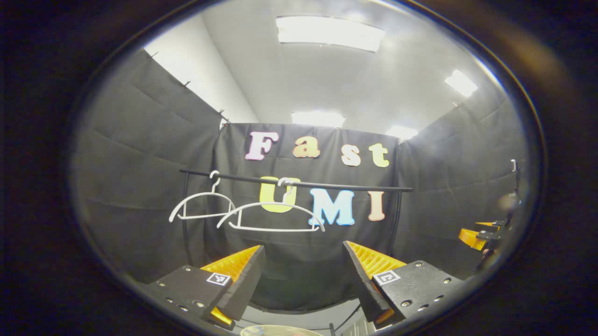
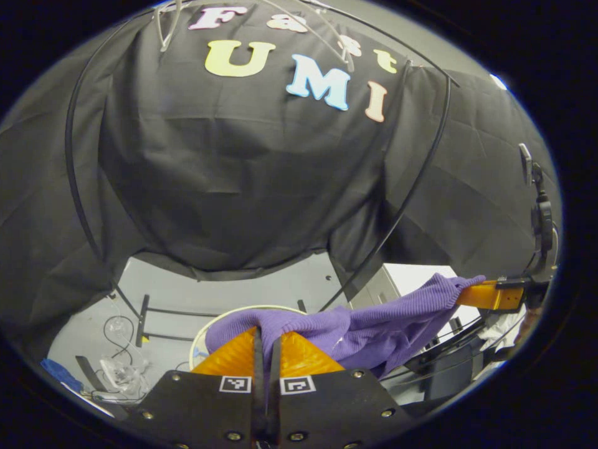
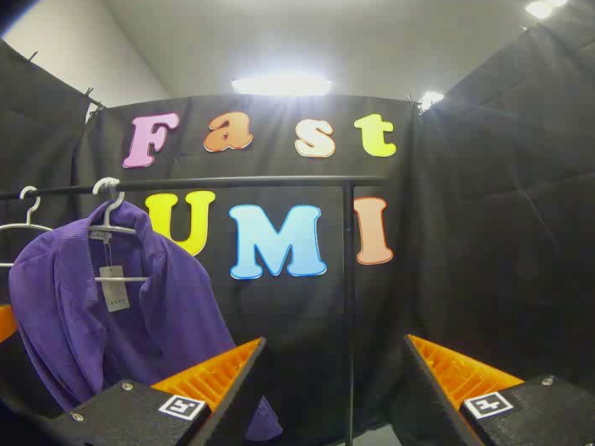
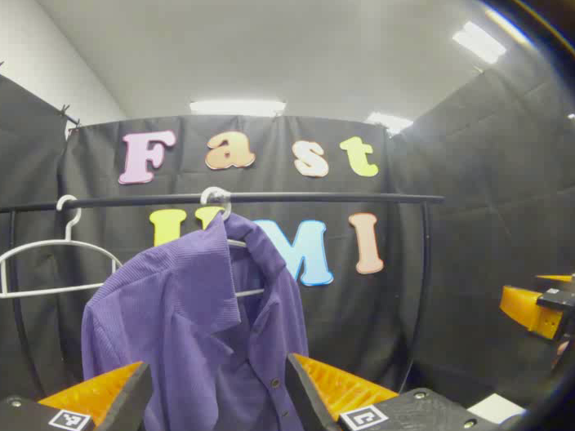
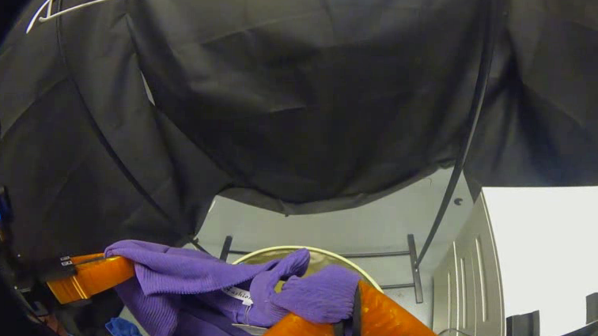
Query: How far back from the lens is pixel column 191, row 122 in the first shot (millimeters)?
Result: Approximately 1016 mm
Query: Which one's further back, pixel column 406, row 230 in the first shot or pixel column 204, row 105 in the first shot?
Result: Pixel column 204, row 105 in the first shot
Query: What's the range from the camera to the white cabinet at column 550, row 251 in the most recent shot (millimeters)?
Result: Approximately 242 mm
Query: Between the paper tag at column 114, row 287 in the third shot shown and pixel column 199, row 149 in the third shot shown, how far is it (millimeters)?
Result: Approximately 908 mm
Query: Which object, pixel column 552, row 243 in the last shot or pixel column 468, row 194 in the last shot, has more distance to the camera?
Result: Pixel column 468, row 194 in the last shot
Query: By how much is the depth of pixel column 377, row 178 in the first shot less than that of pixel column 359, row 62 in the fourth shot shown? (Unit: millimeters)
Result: 1138 mm
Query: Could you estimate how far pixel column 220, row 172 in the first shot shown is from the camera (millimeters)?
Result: Approximately 1197 mm
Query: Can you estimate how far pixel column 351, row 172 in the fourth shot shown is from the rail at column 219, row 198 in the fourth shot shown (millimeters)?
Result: Approximately 867 mm
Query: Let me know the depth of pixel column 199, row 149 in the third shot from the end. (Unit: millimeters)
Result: Approximately 1134 mm
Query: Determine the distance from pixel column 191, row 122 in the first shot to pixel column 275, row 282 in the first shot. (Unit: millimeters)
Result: Approximately 1661 mm
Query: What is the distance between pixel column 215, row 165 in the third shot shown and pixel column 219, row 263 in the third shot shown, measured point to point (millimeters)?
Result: Approximately 479 mm
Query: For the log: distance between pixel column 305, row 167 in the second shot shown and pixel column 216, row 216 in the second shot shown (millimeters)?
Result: Approximately 463 mm
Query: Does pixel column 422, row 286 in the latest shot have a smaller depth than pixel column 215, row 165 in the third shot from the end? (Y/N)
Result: Y
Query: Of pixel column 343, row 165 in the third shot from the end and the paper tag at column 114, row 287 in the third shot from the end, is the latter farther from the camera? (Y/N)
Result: N
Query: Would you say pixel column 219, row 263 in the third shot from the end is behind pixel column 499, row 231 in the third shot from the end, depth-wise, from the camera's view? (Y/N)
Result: Y
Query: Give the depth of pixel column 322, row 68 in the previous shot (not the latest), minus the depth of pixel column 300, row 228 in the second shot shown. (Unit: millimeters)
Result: 1351 mm
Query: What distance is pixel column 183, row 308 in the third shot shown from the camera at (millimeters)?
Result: Approximately 454 mm
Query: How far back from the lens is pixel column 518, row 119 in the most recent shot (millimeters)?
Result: Approximately 726 mm
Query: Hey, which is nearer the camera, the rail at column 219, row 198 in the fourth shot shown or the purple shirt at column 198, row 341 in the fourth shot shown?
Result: The purple shirt
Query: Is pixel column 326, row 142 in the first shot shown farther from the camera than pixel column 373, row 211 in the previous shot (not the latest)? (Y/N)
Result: Y
